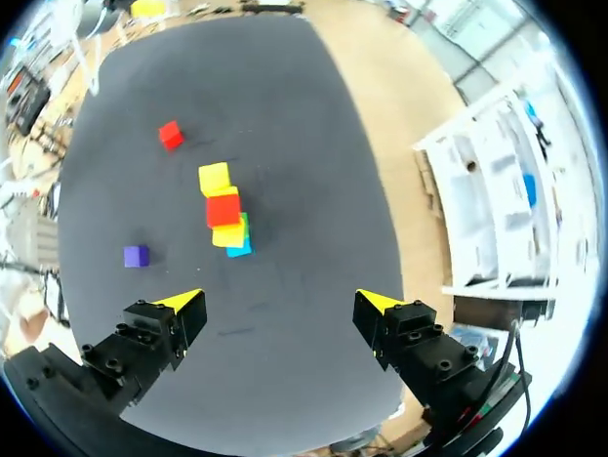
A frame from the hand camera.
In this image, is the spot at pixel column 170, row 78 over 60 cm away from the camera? No.
